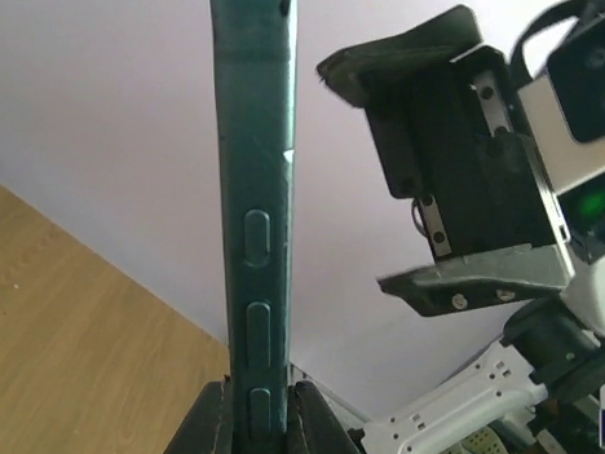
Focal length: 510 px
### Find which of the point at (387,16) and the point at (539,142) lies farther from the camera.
the point at (387,16)

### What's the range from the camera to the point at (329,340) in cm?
roughly 88.8 cm

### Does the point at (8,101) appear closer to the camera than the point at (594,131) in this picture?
no

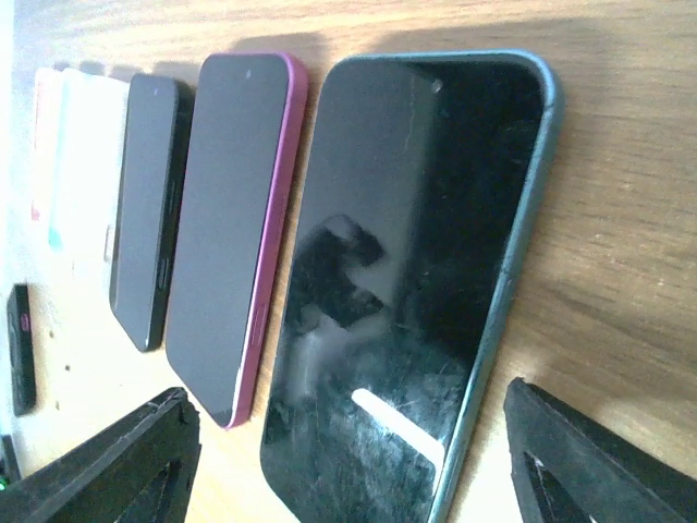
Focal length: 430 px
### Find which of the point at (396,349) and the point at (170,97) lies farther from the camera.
the point at (170,97)

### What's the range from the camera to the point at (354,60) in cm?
roughly 11.9 cm

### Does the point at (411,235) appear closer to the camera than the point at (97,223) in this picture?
yes

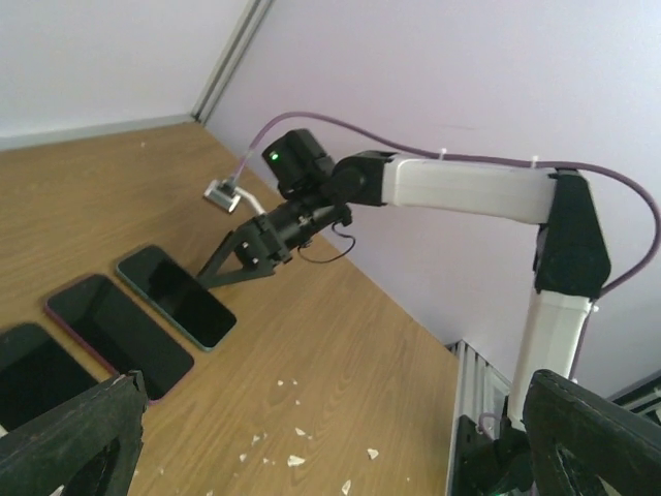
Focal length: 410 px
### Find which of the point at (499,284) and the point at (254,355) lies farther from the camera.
the point at (499,284)

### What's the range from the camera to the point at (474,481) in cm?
roughly 56.0 cm

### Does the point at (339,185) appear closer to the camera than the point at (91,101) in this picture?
yes

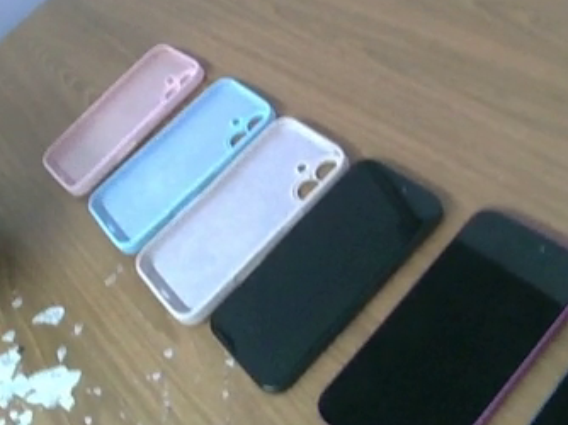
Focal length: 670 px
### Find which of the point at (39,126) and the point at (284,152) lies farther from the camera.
the point at (39,126)

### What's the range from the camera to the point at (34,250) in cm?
roughly 52.4 cm

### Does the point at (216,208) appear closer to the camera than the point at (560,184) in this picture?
no

